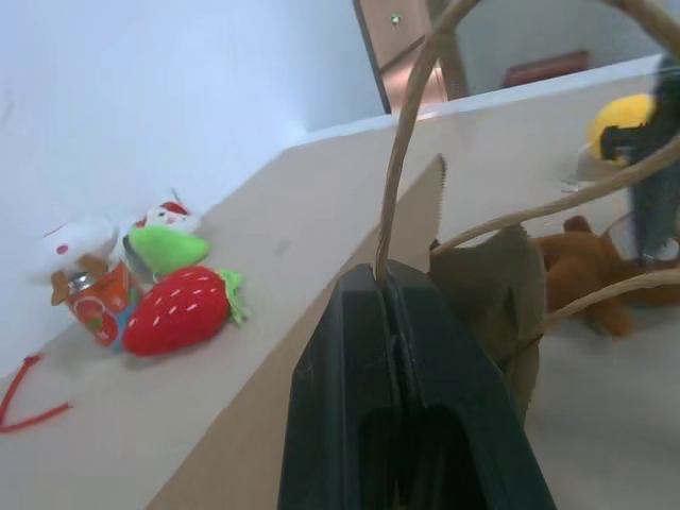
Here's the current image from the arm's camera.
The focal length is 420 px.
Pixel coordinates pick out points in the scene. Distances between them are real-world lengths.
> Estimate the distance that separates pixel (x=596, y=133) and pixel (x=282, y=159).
About 56.3 centimetres
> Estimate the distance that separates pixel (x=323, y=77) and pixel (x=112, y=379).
About 77.1 centimetres
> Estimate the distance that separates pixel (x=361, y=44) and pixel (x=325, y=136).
About 38.8 centimetres
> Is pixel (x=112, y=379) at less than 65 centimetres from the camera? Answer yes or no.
Yes
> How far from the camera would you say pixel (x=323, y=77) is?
About 92.2 centimetres
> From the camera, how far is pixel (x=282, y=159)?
About 80.9 centimetres
